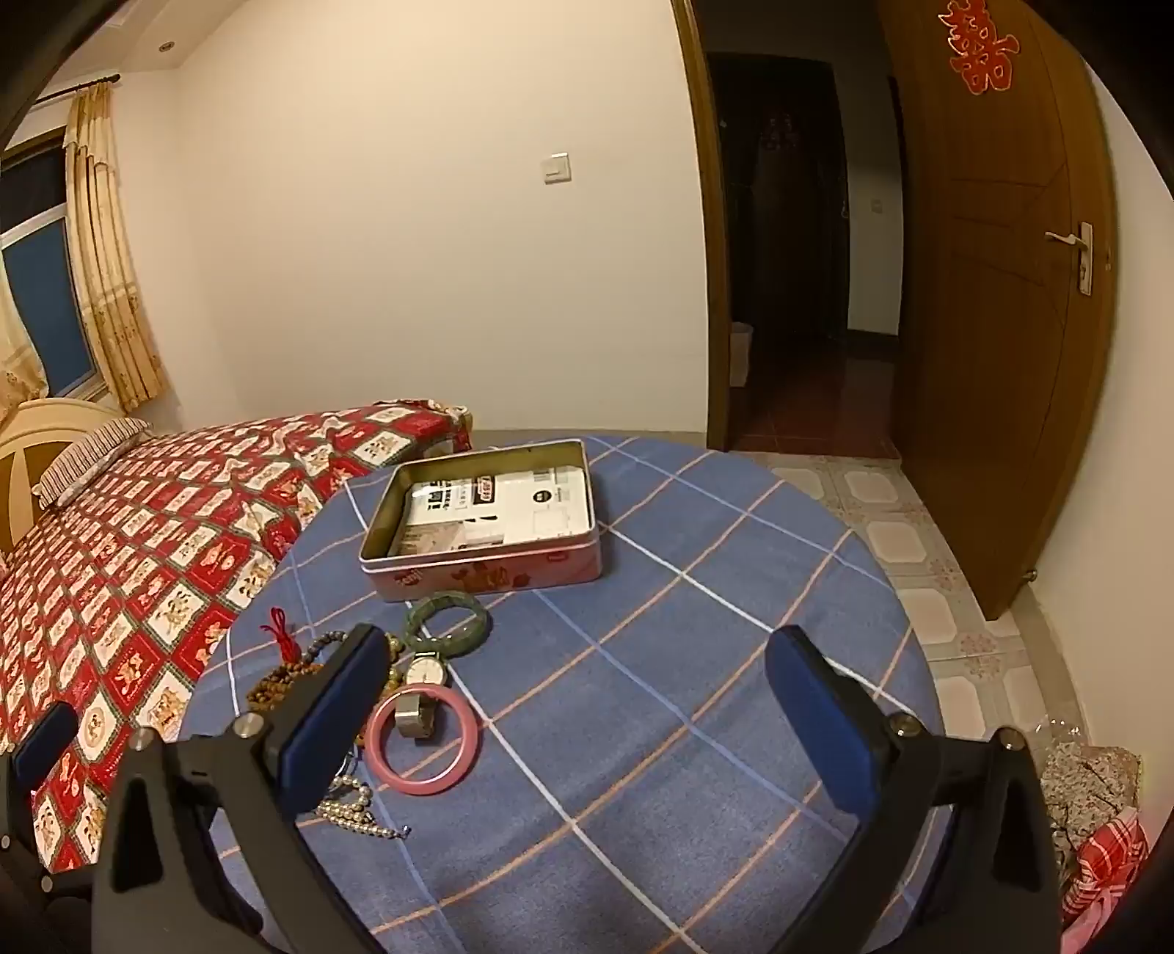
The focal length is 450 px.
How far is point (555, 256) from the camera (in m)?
1.308
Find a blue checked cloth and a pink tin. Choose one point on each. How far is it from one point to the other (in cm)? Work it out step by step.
Blue checked cloth: pixel (642, 800), depth ≈ 20.7 cm
Pink tin: pixel (552, 561), depth ≈ 34.3 cm
Gap in the image plane ≈ 13.0 cm
Depth gap = 34.3 − 20.7 = 13.6 cm
Distance = √(gap in the image plane² + depth gap²) = √(13.0² + 13.6²) = 18.8 cm
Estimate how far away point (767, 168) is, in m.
2.048
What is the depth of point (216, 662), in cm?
29.4
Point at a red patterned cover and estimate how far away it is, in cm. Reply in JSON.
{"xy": [193, 528], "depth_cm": 50.2}
